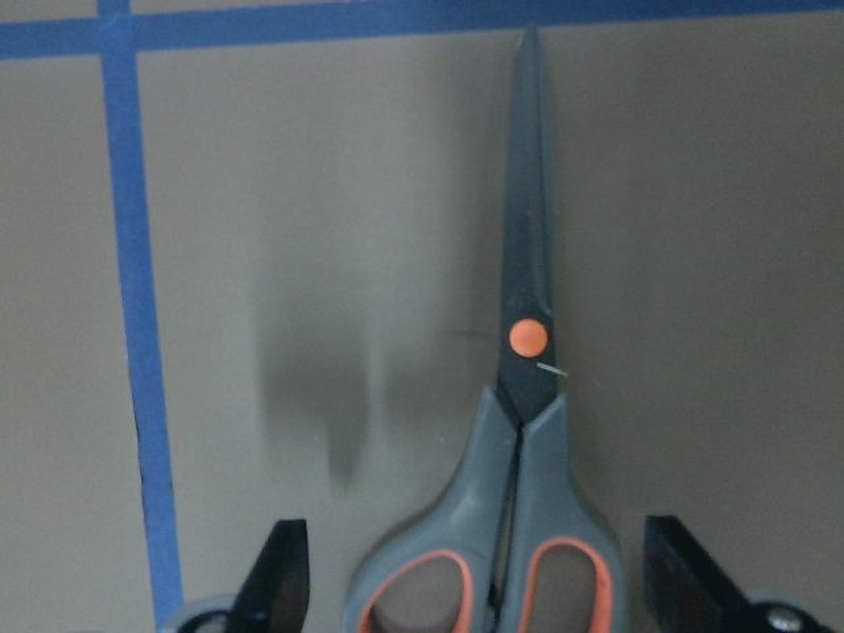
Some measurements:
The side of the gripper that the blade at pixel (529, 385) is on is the right.
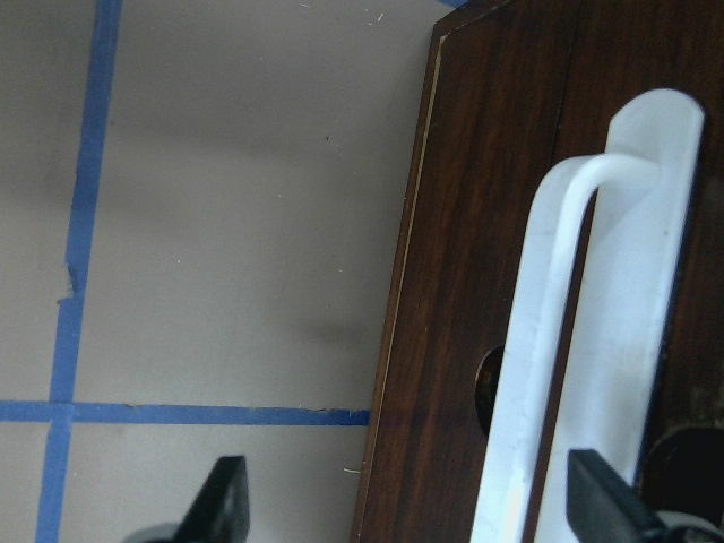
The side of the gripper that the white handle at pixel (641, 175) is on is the right.
